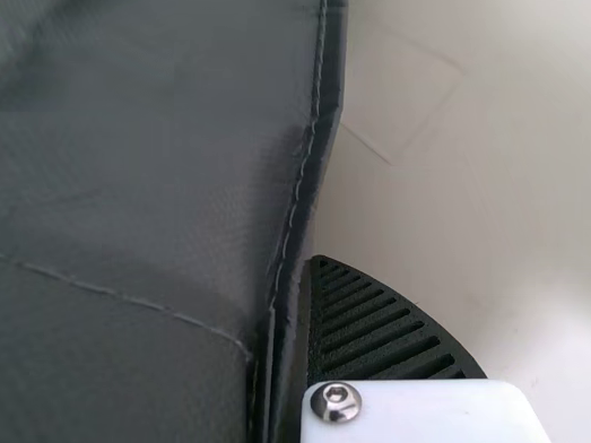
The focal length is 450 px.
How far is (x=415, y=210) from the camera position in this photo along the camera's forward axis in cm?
19.3

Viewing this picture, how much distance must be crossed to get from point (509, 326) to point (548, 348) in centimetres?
1.5

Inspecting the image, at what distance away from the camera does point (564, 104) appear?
166 mm

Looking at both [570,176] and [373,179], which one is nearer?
[570,176]

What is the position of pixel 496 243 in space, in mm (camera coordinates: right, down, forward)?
(78, 9, 168)

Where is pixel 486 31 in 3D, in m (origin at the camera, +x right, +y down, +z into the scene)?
(0.085, -0.084, 0.194)

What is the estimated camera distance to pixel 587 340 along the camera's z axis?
0.465 ft

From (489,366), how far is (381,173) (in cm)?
9.7

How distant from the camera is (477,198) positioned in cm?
17.8

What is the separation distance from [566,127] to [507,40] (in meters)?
0.049

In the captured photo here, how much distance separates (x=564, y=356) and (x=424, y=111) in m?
0.118

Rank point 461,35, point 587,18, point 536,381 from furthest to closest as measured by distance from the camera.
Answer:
1. point 461,35
2. point 587,18
3. point 536,381

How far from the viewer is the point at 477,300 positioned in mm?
167

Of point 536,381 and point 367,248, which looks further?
point 367,248

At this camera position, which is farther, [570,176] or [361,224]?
[361,224]

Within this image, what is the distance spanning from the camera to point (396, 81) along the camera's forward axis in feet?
0.712

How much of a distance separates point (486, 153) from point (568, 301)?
66 millimetres

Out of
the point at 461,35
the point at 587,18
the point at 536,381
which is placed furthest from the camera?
the point at 461,35

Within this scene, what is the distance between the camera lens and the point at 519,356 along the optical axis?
153 mm

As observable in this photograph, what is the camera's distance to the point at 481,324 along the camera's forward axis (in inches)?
6.44

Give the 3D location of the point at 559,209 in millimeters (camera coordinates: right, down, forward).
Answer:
(97, -4, 157)

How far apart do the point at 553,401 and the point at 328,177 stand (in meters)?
0.138

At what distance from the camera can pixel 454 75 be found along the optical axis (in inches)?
7.80
